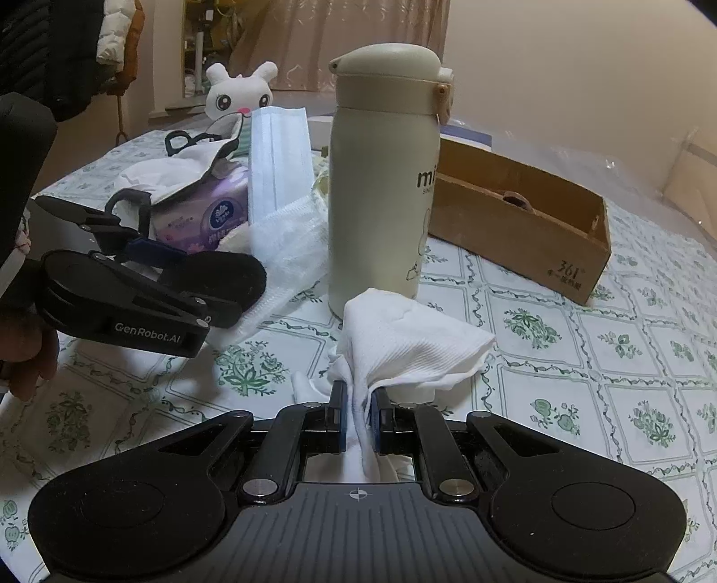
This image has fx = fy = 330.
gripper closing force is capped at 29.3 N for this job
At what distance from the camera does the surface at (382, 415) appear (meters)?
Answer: 0.096 m
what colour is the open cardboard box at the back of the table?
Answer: the open box is brown.
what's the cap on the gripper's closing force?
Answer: the closing force is capped at 29.3 N.
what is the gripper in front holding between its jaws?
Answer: a white cloth or tissue
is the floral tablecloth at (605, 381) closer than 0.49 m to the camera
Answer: Yes
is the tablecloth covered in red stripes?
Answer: no, it has a green floral pattern
